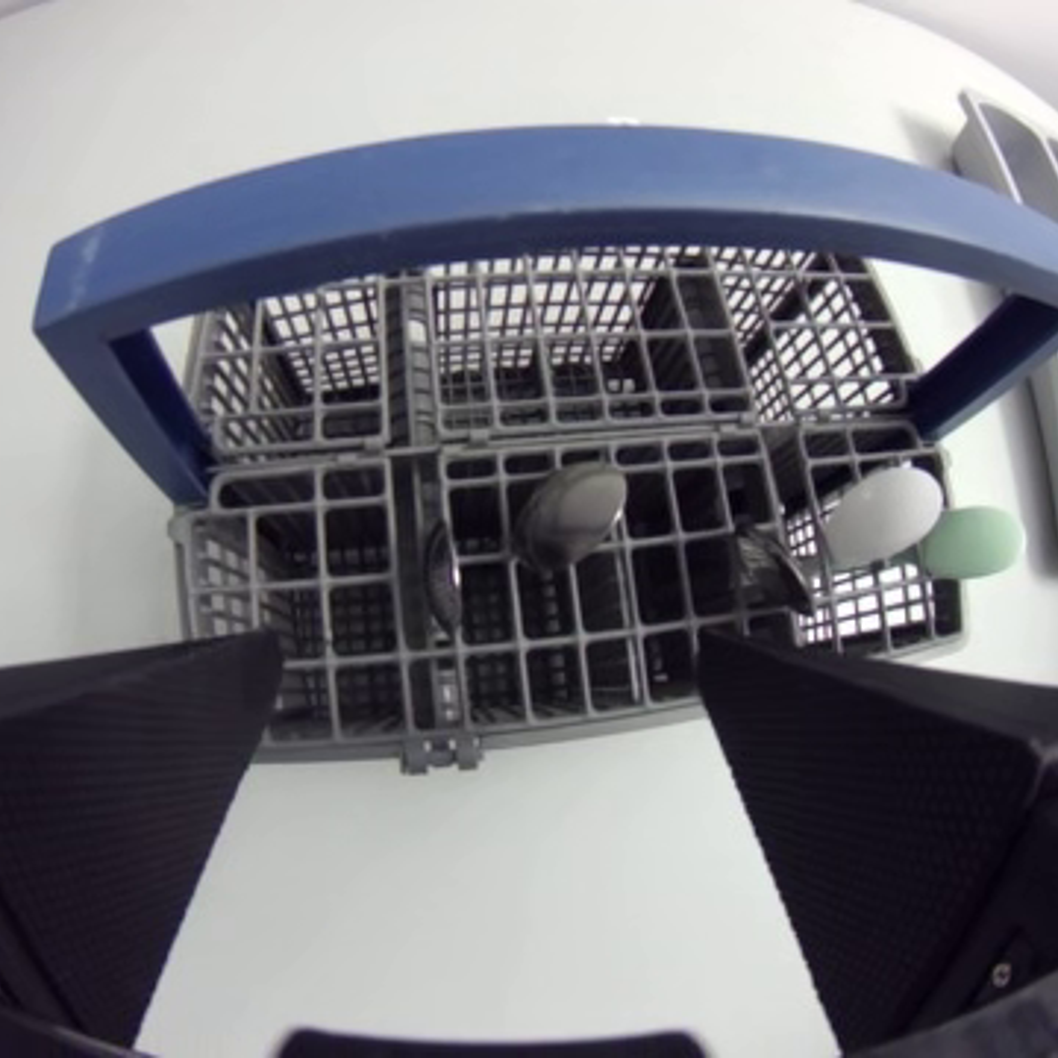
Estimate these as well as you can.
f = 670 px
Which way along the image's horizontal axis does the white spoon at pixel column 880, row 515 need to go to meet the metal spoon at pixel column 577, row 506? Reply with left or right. left
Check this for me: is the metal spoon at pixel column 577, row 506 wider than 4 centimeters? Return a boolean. false
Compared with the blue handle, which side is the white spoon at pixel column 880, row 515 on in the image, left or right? right
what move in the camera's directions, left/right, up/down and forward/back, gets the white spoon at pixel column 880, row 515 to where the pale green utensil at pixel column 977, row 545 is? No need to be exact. right by 4 centimeters, down by 1 centimeter, forward by 0 centimeters
